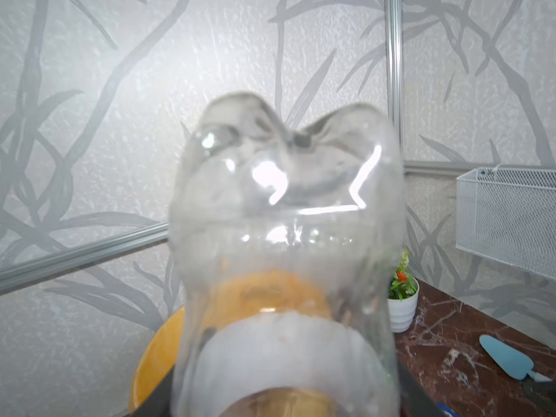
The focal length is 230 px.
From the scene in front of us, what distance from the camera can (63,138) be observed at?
1.520 feet

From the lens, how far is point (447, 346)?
1.814ft

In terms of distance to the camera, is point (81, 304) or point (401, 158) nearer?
point (81, 304)

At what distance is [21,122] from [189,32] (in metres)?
0.34

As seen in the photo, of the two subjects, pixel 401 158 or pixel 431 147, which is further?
pixel 401 158

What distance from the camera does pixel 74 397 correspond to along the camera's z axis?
558 mm

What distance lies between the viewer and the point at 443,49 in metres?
0.59

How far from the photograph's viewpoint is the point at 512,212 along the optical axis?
523 millimetres

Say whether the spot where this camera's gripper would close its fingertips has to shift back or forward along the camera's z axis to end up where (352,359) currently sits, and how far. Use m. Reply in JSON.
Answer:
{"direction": "back", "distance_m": 0.023}

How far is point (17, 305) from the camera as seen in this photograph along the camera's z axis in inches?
19.15

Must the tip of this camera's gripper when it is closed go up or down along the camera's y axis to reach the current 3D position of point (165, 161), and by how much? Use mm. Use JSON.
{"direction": "up", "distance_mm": 149}

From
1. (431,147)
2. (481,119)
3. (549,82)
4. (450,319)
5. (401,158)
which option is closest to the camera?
(549,82)

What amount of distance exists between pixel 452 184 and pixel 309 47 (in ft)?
1.79

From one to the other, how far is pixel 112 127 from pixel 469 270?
99.0 centimetres

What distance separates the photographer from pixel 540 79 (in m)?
0.45

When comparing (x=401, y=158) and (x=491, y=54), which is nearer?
(x=491, y=54)

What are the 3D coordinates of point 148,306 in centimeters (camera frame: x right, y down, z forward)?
(-31.3, 22.3, 58.7)

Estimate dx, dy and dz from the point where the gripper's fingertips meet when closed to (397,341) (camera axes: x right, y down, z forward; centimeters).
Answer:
(31.0, 27.3, 50.0)

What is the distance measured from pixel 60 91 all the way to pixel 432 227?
1.00 meters

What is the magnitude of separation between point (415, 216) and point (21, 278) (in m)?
1.02

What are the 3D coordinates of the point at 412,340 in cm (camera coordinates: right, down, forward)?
(35.0, 31.8, 58.8)

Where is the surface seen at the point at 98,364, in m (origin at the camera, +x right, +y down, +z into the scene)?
(-0.415, 0.338, 0.565)

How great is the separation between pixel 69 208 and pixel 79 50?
0.28 metres

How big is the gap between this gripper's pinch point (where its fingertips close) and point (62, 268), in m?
0.56

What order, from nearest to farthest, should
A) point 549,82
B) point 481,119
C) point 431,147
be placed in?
1. point 549,82
2. point 481,119
3. point 431,147

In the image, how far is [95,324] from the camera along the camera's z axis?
1.797ft

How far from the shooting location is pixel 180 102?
1.731ft
